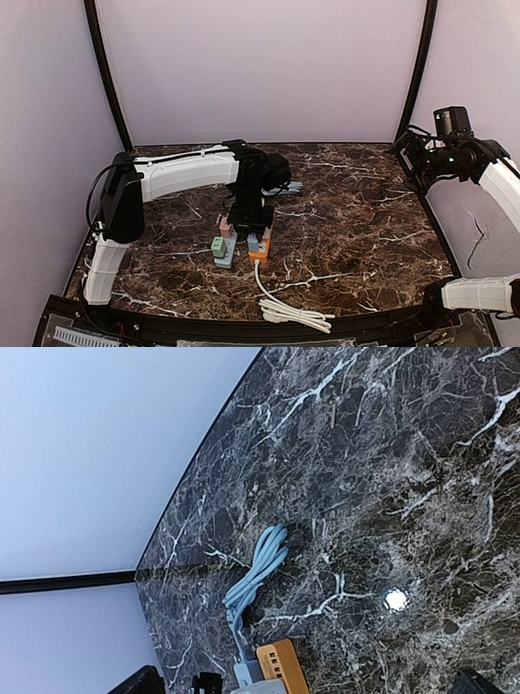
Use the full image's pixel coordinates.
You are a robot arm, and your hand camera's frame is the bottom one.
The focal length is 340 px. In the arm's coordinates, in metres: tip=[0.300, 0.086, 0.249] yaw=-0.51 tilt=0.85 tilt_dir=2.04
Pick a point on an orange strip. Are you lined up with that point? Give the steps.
Orange strip: pixel (292, 692)
Spot straight below the gripper: (496, 573)
Offset right in the picture ≈ -0.233 m
Offset up in the picture ≈ -0.182 m
Picture right, in the arm's axes = (cos(yaw), sin(yaw)) = (cos(-0.51), sin(-0.51)) = (0.873, -0.488)
Picture up, in the arm's axes = (-sin(yaw), cos(yaw)) = (0.488, 0.873)
Move = offset right · picture right + offset up · picture up = -0.233 · (0.873, -0.488) + (-0.182) · (0.488, 0.873) = (-0.292, -0.045) m
Goal = tip + move = (0.300, 0.086) + (-0.292, -0.045) = (0.008, 0.041) m
Distance to move = √((-0.292)² + (-0.045)²) = 0.295 m
Lined up (within 0.02 m)? 0.295 ≥ 0.02, so no
